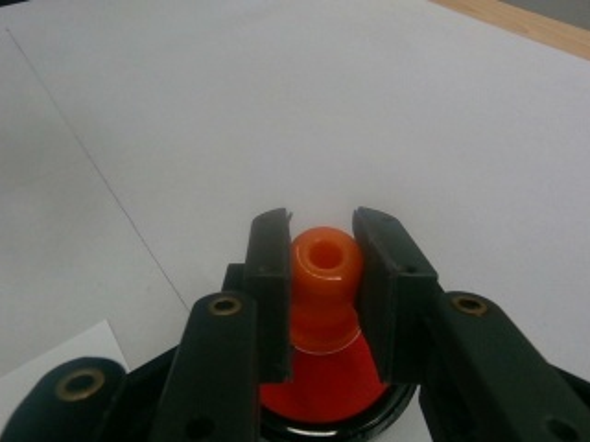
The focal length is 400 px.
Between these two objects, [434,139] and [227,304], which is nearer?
[227,304]

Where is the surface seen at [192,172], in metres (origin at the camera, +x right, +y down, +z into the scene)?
(-0.051, -0.024, 0.198)

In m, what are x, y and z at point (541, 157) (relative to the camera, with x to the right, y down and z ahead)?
(0.125, -0.032, 0.206)

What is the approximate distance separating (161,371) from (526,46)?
1.068ft

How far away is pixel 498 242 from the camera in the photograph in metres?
0.169

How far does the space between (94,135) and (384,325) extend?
0.202m

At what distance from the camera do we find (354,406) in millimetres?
114

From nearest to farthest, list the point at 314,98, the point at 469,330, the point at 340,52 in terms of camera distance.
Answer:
the point at 469,330, the point at 314,98, the point at 340,52

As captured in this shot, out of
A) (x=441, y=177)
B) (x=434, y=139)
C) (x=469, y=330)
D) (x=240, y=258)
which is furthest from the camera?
(x=434, y=139)

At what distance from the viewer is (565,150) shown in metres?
0.209

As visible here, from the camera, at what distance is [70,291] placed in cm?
15.3

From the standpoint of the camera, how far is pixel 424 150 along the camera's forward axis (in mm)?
209

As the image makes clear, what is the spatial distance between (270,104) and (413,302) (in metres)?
0.188

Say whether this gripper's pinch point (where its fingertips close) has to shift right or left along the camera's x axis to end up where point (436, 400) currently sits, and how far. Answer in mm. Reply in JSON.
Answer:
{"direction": "right", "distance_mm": 18}

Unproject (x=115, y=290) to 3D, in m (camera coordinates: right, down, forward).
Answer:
(-0.070, 0.027, 0.154)

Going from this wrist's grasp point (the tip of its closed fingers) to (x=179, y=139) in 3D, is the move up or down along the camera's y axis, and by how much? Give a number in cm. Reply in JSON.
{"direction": "up", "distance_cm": 5.1}

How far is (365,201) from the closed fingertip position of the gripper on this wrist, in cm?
7.8

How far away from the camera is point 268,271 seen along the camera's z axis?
0.074m

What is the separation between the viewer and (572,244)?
0.169 metres

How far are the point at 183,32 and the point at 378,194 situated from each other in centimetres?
21.1

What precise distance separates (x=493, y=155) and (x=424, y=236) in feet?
0.233

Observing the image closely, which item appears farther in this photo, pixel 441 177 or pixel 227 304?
pixel 441 177

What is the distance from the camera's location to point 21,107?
0.235 metres

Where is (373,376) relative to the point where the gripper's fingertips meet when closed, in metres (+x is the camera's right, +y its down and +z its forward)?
(0.017, 0.040, 0.007)

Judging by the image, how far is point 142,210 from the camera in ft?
0.593

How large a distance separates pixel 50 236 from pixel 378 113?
0.179m

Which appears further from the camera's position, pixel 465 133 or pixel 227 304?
pixel 465 133
